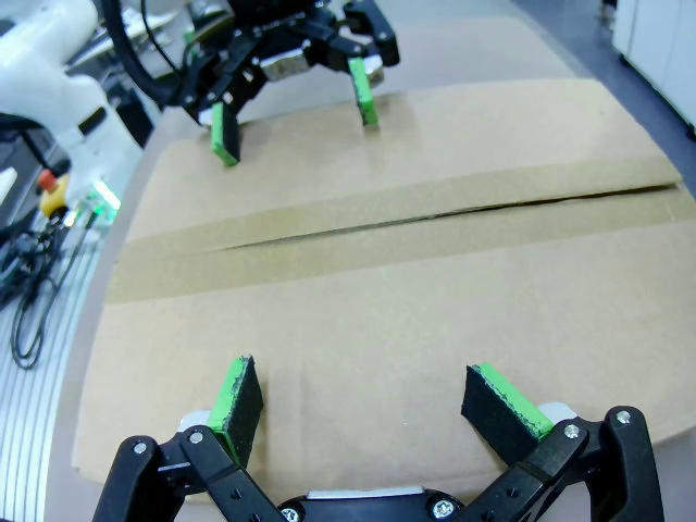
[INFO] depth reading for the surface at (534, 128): 21.5 centimeters
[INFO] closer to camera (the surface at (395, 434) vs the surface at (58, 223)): The surface at (395, 434)
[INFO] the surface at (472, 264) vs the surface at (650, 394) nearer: The surface at (650, 394)
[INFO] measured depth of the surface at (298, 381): 15.4 centimeters
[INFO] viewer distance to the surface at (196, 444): 9.2 centimeters
